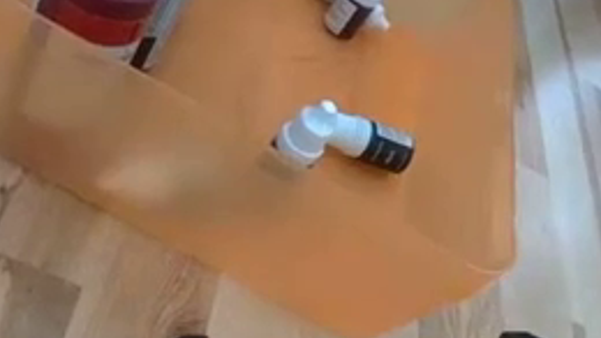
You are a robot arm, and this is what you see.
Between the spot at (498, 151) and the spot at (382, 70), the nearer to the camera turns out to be the spot at (498, 151).
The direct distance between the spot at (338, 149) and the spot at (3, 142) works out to fifteen centimetres.
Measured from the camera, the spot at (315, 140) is twenty-eight centimetres away.
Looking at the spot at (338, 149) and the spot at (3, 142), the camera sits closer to the spot at (3, 142).
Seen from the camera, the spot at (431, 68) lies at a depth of forty-three centimetres.
